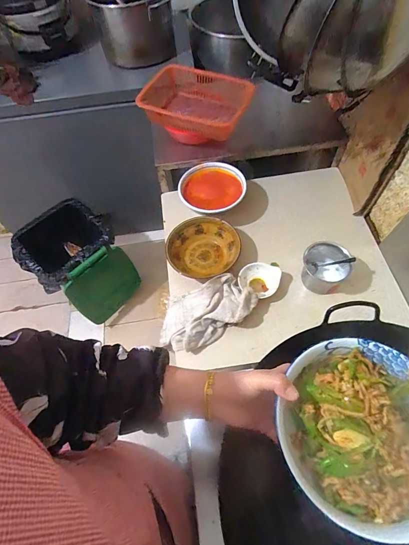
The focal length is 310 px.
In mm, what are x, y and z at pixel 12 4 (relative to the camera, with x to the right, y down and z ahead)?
(-584, -813, 952)

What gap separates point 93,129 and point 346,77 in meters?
0.90

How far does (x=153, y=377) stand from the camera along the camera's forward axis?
15.44 inches

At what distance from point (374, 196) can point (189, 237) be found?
1.669 feet

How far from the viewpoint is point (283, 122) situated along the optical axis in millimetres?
1398

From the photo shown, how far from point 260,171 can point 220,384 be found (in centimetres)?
75.5

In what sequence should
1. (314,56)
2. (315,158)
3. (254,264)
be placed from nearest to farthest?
1. (314,56)
2. (254,264)
3. (315,158)

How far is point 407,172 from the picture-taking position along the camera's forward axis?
71.0 cm

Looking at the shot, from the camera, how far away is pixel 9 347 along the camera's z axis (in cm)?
33.2

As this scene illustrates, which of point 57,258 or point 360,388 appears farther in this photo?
point 57,258

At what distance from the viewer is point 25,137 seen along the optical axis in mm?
1149

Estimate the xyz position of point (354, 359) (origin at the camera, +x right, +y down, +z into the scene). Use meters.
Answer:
(0.190, 0.110, 0.396)

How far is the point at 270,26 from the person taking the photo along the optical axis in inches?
29.26

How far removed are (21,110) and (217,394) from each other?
1.14 m

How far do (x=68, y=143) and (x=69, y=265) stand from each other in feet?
1.55

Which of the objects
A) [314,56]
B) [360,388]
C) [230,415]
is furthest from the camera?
[314,56]

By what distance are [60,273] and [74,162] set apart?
47.6 cm

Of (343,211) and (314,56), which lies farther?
(343,211)

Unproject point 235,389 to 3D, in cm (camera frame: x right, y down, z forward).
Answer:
(3.8, 14.4, 38.4)

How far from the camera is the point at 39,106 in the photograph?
105.6cm

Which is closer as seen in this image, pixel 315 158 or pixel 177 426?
pixel 315 158

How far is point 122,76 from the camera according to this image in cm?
121.5

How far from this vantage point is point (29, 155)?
4.106 feet
